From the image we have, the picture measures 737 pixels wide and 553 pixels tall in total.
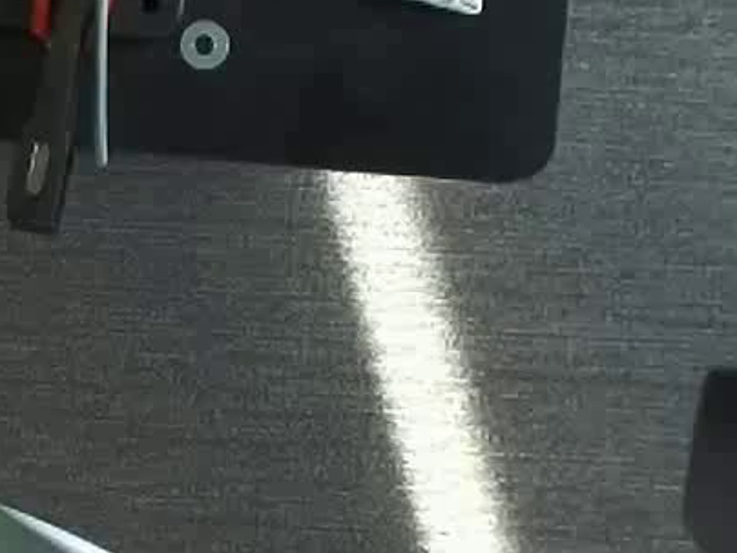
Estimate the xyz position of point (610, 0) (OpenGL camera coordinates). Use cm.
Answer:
(23.1, 27.3, -139.1)

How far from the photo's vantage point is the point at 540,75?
0.541 m

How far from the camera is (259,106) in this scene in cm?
52.2

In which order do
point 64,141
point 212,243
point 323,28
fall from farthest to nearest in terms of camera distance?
1. point 212,243
2. point 323,28
3. point 64,141

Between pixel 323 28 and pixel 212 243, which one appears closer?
pixel 323 28

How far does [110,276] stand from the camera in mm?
1307

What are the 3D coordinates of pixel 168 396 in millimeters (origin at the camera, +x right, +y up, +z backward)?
(-198, -121, -1329)

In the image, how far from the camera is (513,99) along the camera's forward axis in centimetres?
54.0

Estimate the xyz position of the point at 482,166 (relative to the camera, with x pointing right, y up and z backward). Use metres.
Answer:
(0.043, 0.043, -0.543)

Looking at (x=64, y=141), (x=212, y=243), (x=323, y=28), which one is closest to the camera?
(x=64, y=141)

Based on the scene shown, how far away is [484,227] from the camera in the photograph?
137.9 centimetres

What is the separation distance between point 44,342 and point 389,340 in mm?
343

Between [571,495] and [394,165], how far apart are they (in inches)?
36.76

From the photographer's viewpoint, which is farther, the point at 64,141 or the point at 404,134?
the point at 404,134

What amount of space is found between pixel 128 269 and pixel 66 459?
20.1cm

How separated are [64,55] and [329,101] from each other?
0.108 meters

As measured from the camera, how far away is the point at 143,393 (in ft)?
4.343

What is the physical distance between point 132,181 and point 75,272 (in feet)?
0.350

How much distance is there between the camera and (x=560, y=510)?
1414 mm

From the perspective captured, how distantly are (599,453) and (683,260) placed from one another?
0.687 feet

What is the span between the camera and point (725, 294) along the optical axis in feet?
4.701

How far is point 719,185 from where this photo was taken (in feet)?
4.675
